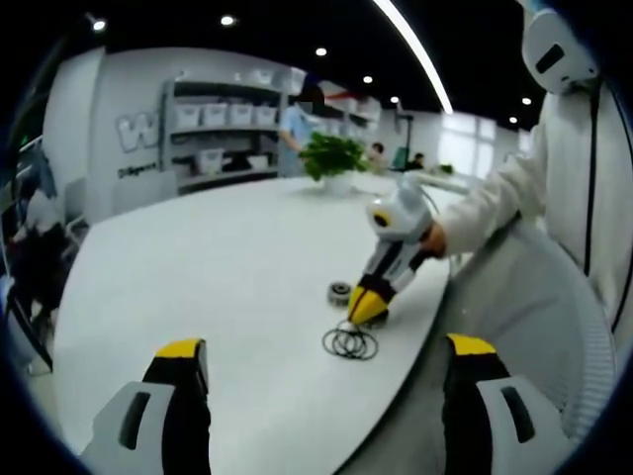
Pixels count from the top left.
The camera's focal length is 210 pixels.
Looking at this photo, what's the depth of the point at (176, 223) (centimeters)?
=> ~59.4cm
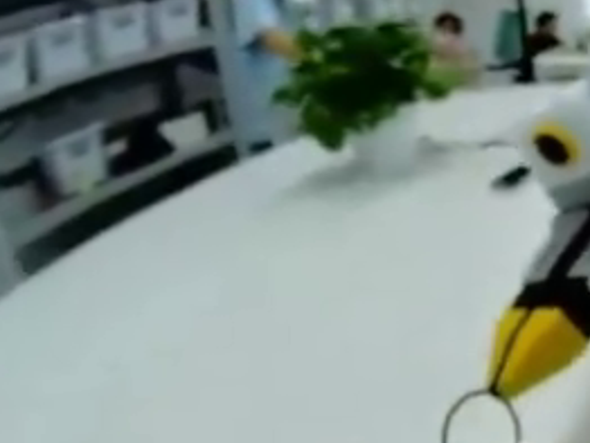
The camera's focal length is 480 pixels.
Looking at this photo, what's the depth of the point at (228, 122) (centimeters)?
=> ~312.1cm
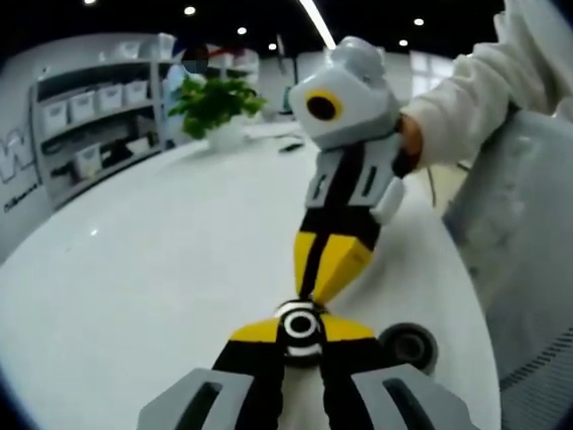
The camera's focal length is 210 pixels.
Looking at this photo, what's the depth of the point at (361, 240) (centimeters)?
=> ~12.4cm
